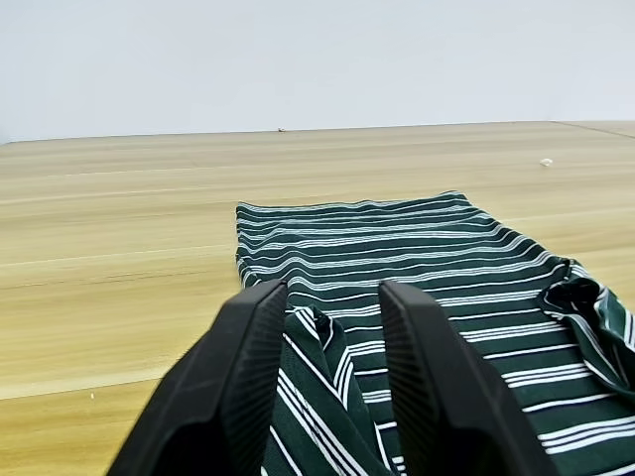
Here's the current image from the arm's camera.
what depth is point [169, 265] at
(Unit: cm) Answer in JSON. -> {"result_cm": 27.5}
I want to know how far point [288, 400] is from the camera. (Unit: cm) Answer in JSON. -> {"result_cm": 15.4}
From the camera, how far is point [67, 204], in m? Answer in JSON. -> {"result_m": 0.379}
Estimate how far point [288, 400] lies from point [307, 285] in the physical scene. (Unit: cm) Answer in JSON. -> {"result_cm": 10.6}
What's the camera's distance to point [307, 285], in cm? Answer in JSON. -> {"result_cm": 24.8}
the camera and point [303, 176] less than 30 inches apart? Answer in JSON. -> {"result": true}
